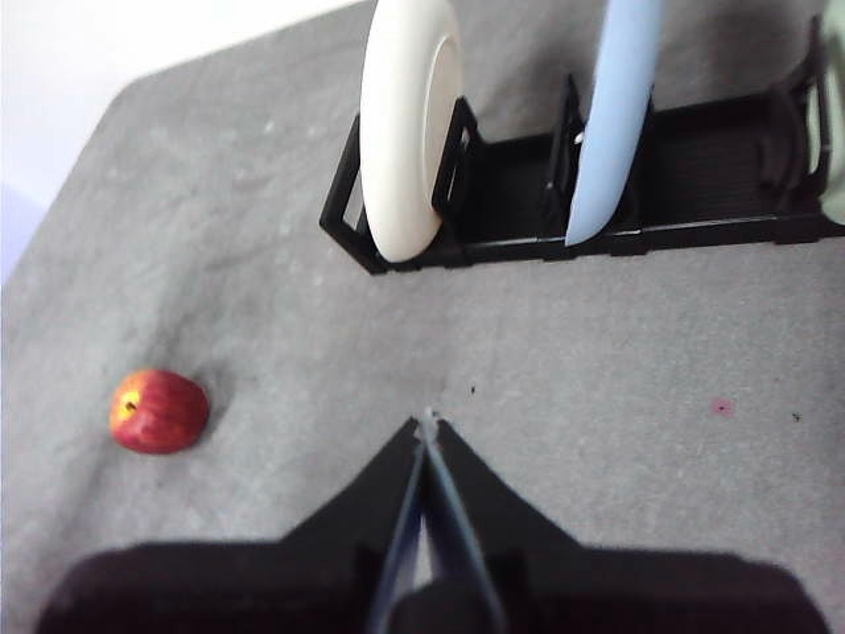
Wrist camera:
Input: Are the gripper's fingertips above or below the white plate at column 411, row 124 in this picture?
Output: The gripper's fingertips appear below the white plate at column 411, row 124 in the picture.
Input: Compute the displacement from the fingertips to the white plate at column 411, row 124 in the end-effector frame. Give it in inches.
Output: 0.5 inches to the left, 1.9 inches up and 10.3 inches forward.
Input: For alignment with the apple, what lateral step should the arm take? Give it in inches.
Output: About 8.7 inches to the left, I think.
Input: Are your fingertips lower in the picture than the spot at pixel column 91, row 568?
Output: No.
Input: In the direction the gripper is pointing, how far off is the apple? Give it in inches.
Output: About 12.2 inches.
